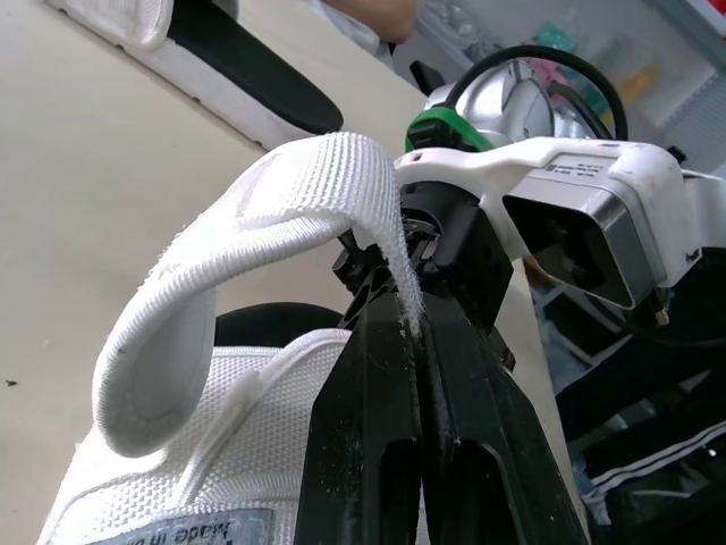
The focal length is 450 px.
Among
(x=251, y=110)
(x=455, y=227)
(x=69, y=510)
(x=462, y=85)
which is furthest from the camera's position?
(x=251, y=110)

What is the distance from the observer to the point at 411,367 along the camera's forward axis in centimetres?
6.8

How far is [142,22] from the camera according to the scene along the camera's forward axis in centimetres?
25.0

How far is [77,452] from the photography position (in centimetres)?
11.2

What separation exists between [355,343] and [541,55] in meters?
0.182

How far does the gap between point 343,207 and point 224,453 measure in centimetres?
6.0

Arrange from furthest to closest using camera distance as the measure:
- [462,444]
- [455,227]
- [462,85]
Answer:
[462,85]
[455,227]
[462,444]

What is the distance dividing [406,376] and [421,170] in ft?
0.394

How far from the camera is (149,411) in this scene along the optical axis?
0.088 metres

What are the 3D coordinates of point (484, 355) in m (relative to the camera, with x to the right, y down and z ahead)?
(0.019, 0.013, 0.070)

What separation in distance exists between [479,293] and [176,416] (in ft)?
0.335

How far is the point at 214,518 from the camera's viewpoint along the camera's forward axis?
3.49 inches

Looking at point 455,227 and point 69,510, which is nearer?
point 69,510

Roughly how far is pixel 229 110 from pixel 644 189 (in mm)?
235

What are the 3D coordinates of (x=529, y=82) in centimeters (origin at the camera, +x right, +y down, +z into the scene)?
(7.6, -8.7, 20.1)

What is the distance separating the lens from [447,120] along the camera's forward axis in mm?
178

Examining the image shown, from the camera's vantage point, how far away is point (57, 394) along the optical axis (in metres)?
0.130

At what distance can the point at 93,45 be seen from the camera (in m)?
0.249

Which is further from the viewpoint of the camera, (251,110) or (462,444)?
(251,110)

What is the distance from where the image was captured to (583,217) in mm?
119

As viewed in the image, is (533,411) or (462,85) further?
(462,85)

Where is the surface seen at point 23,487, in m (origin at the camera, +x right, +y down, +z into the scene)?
(-0.086, 0.054, 0.112)

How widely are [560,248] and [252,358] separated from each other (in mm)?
99
